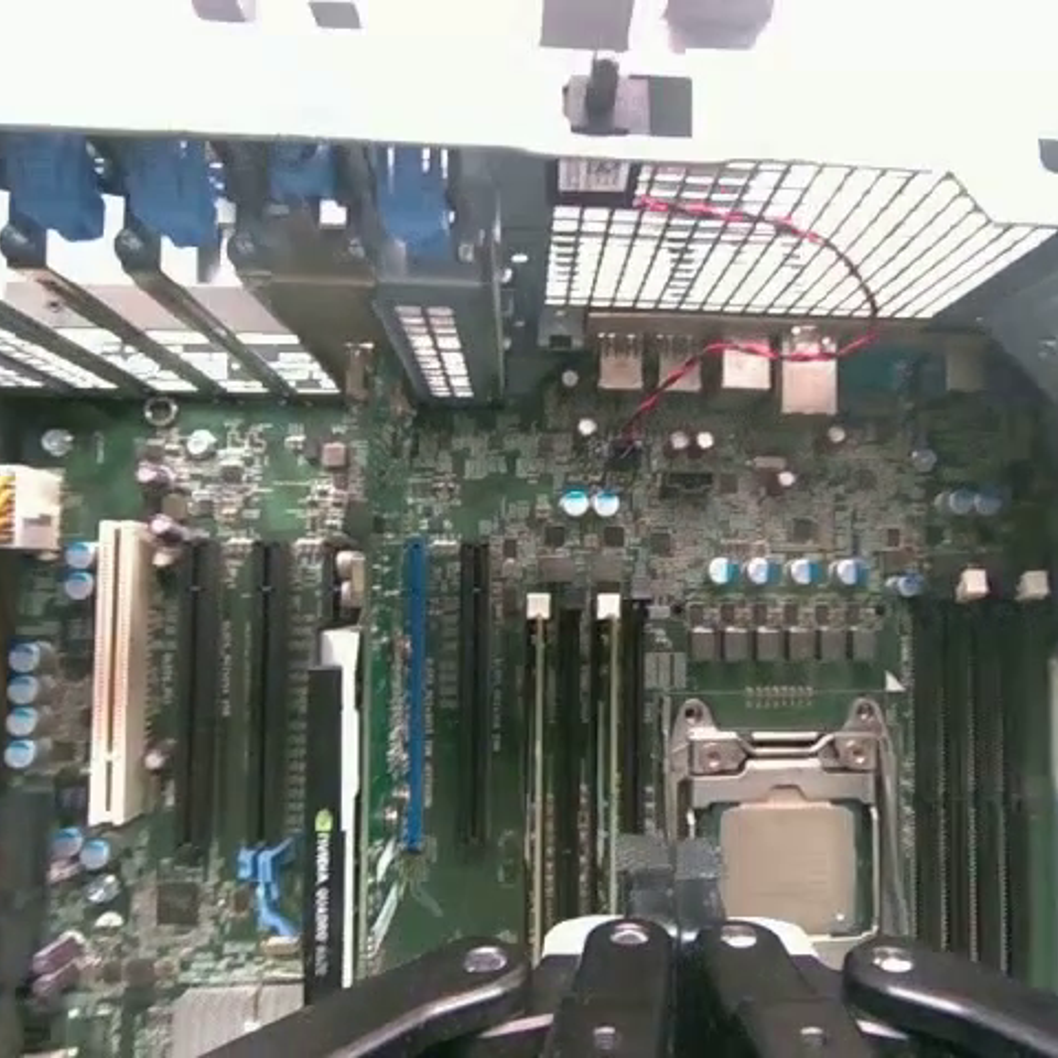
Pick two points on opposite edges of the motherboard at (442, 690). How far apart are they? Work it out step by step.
Physical span: about 31.7 cm
Edge pixels: (6, 739), (1033, 624)
Span in the image = sqrt((1033 - 6)^2 + (739 - 624)^2) = 1033 px
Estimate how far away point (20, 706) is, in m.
0.249
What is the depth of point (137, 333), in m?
0.202
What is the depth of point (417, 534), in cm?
27.0
